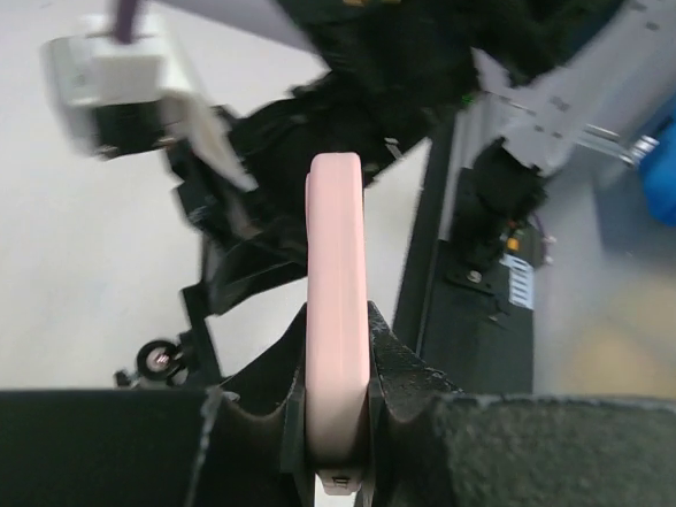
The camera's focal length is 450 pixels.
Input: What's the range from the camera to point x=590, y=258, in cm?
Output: 61.7 cm
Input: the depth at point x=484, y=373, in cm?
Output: 48.7 cm
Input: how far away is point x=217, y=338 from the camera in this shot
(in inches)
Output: 17.8 in
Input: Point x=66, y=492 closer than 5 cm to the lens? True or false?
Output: true
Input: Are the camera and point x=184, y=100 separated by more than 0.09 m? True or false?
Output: true
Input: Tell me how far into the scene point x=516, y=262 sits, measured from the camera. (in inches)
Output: 22.8 in
